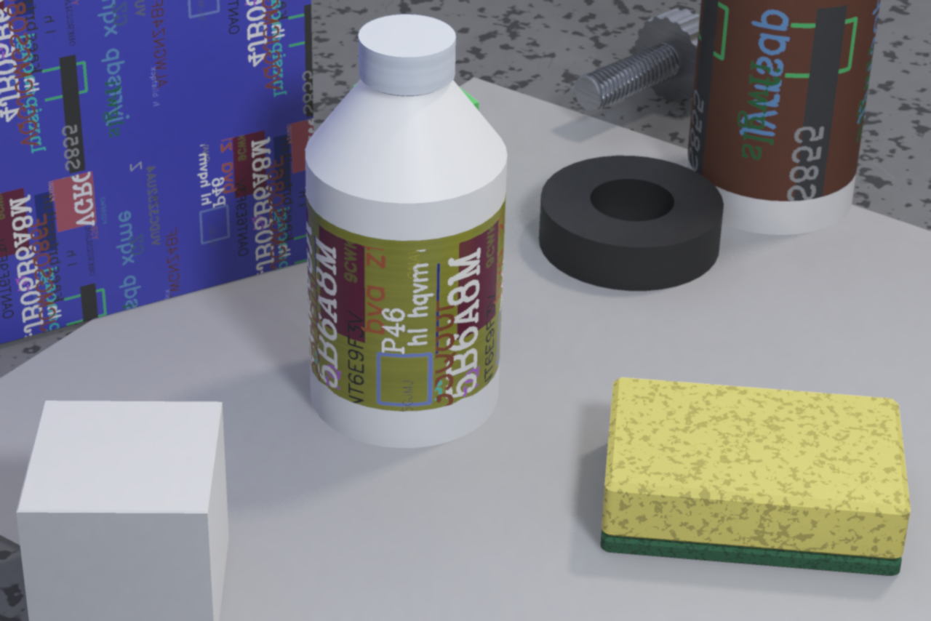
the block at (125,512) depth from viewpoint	59.1 cm
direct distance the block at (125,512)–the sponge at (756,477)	19.3 cm
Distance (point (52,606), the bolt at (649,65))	39.1 cm
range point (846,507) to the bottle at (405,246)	15.7 cm
